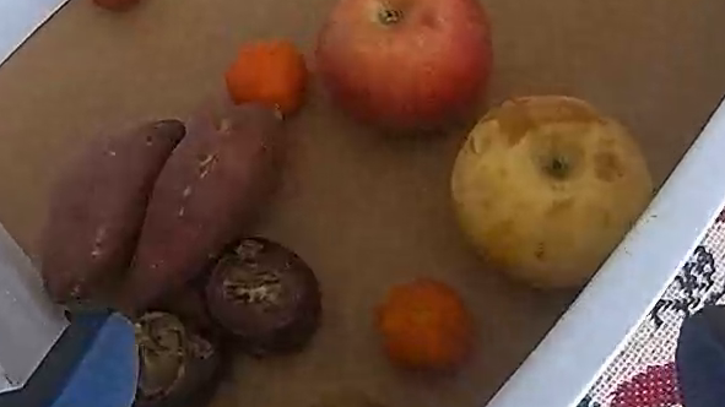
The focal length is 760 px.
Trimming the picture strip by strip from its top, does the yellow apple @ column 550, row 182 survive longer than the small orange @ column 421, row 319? No
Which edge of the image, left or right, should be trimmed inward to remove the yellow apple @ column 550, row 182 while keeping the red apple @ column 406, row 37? Right
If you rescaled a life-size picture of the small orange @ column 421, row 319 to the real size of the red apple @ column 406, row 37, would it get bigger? Yes
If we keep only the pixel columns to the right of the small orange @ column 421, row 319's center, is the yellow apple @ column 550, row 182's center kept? Yes
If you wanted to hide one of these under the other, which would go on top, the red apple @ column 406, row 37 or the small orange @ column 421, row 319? The red apple
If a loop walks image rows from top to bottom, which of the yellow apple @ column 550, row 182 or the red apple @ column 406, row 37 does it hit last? The yellow apple
